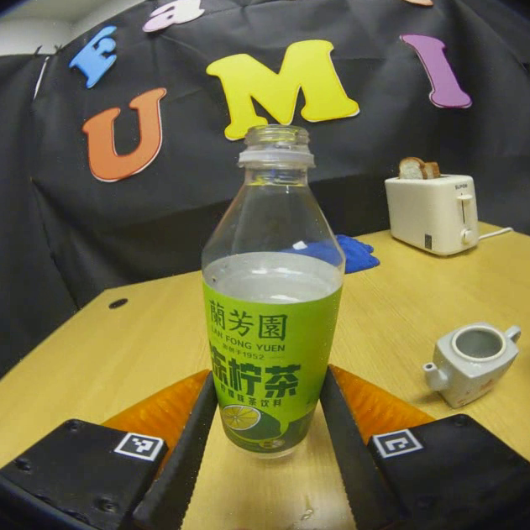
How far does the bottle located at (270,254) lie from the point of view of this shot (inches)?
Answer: About 3.7 in.
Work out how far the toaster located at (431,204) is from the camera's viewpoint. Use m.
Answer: About 0.405 m.
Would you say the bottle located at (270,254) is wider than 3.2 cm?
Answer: Yes.
